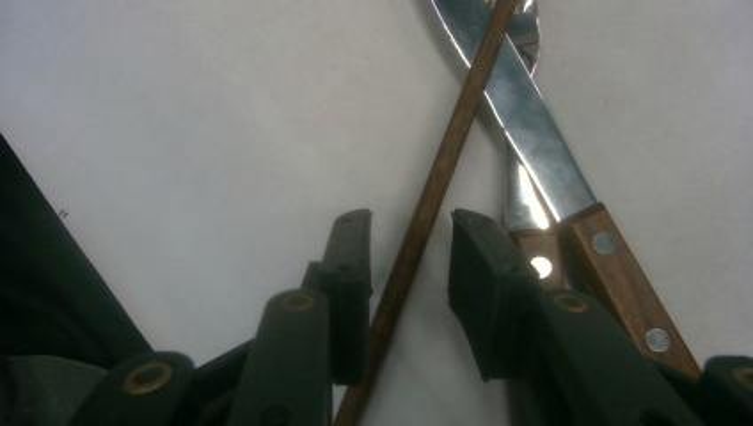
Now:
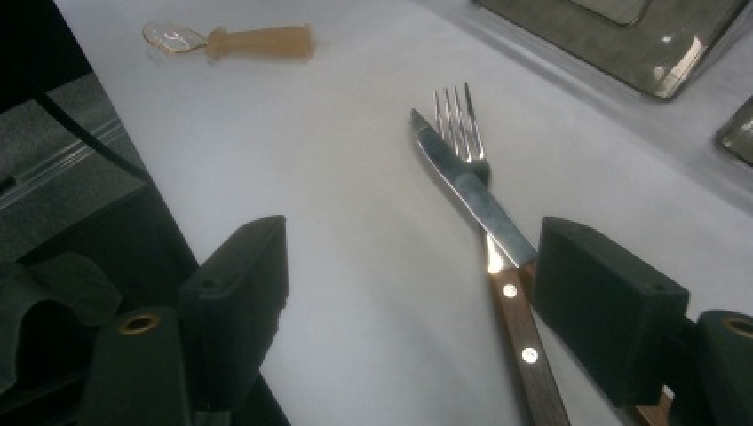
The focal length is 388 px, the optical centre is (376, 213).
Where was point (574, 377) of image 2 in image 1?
hidden
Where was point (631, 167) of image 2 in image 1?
out of view
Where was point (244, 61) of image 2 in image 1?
out of view
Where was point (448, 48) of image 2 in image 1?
out of view
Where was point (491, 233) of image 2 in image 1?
[523, 157]
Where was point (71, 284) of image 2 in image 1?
out of view
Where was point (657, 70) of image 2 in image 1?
out of view
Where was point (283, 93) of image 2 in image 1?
out of view
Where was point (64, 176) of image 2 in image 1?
out of view
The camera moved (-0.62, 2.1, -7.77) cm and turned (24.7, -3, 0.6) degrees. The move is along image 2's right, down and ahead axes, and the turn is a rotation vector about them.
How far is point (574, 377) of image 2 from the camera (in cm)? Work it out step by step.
Match in image 1: hidden, so can't triangulate
Depth ≈ 15.5 cm
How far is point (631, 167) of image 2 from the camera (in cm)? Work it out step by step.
Match in image 1: out of view, so can't triangulate
Depth ≈ 19.6 cm
